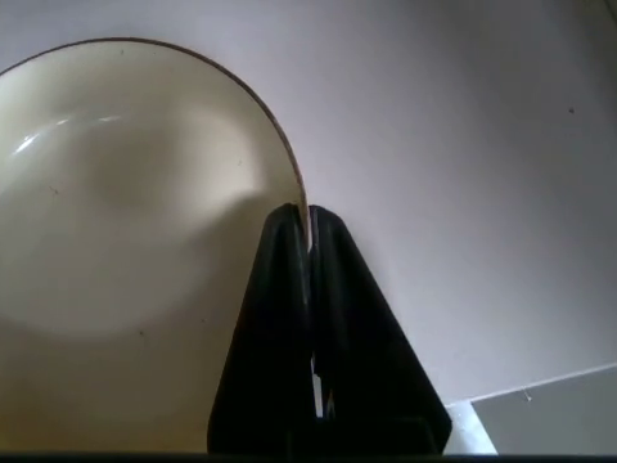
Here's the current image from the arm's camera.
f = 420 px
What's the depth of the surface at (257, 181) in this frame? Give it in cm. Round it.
15 cm
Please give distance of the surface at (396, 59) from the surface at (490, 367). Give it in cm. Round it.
12 cm
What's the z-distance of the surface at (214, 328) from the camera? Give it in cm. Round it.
15 cm
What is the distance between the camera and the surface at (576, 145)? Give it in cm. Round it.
17 cm
